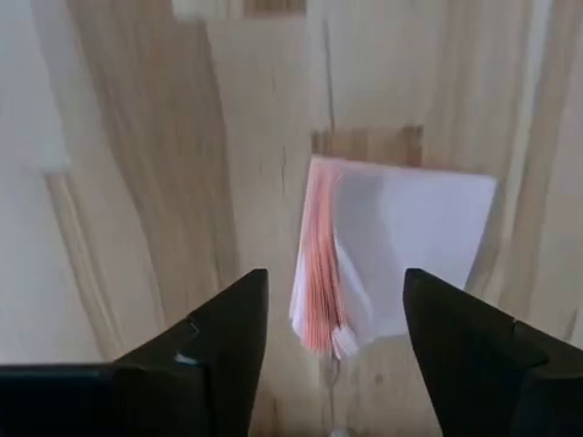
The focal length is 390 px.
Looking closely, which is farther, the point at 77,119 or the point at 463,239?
the point at 463,239

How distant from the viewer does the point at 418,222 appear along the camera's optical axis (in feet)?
0.53

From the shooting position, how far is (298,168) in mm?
154

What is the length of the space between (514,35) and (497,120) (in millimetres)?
31

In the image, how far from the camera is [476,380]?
0.07m

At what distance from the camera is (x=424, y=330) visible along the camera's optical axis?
0.09m

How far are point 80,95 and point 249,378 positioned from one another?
11.5 cm

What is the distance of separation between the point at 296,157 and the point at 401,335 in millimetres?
101

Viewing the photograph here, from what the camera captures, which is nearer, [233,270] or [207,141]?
[207,141]

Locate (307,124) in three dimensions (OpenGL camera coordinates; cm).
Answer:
(0.6, 3.5, -14.8)

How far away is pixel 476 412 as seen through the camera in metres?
0.07

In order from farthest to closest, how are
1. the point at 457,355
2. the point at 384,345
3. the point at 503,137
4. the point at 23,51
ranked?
the point at 384,345
the point at 503,137
the point at 23,51
the point at 457,355

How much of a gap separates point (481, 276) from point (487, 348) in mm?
126

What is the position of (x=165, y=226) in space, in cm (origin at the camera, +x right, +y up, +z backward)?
(-5.0, -0.3, -16.0)

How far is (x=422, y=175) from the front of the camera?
15.5 cm

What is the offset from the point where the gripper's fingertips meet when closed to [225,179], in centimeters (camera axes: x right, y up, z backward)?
(-4.0, 3.5, -4.5)

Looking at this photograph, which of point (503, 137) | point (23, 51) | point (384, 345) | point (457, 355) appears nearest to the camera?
point (457, 355)

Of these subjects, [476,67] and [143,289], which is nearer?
[476,67]

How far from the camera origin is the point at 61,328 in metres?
0.17

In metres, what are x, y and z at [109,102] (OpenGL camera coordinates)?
(-0.064, 0.041, -0.141)

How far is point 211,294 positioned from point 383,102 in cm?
10.6

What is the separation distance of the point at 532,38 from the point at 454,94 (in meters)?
0.03

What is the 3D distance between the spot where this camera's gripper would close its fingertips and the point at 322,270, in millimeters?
59

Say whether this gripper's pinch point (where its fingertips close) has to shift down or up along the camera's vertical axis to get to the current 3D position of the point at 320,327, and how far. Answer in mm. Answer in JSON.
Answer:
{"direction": "down", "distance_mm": 29}

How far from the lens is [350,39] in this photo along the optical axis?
138 millimetres

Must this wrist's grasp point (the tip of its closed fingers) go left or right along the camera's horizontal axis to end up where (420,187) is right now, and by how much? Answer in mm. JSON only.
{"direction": "right", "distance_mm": 37}

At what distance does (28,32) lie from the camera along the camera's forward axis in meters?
0.13
